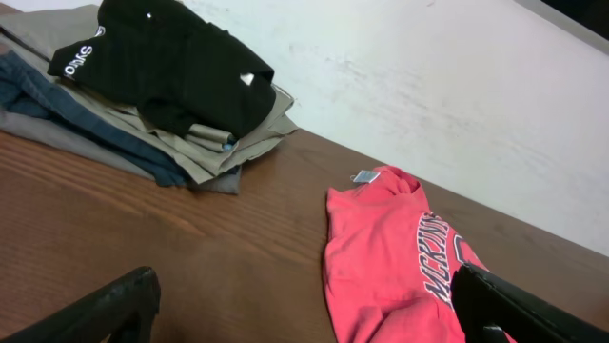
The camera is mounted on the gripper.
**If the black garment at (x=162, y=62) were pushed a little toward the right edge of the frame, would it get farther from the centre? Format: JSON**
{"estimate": "no"}

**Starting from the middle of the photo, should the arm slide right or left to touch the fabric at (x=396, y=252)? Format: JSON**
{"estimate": "right"}

